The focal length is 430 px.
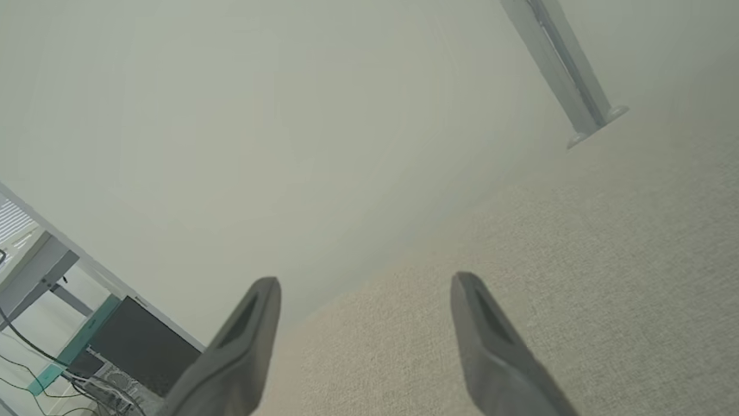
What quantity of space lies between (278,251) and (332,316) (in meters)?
0.410

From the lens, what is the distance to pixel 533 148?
765 millimetres

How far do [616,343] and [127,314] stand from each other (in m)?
1.953

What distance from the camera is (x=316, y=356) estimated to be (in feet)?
1.496

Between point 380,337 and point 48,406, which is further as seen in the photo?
point 48,406

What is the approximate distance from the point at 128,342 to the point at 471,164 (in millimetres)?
1569

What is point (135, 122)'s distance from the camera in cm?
79.8

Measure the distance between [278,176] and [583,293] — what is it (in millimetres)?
635

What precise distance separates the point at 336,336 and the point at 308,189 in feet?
1.360

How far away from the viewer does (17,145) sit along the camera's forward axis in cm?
83.6

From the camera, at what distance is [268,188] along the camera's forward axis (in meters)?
0.835

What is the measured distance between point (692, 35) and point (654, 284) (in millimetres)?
611

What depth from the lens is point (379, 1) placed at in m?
0.687

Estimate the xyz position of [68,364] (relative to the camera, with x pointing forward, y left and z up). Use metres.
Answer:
(1.399, 1.052, -0.544)

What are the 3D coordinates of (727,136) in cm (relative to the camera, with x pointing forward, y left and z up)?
(32.6, -27.1, 5.4)

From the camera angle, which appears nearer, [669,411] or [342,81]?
[669,411]

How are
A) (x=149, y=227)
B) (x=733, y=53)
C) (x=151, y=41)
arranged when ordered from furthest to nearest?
(x=149, y=227) → (x=151, y=41) → (x=733, y=53)

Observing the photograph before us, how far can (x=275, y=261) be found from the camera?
0.907m

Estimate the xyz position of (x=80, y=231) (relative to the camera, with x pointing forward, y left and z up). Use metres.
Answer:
(0.911, 0.634, -0.052)

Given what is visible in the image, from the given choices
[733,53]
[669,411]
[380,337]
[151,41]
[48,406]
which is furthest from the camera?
[48,406]

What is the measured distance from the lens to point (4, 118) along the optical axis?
81.4cm

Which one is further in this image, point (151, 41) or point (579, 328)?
point (151, 41)

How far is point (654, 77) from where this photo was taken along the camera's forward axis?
0.705 m
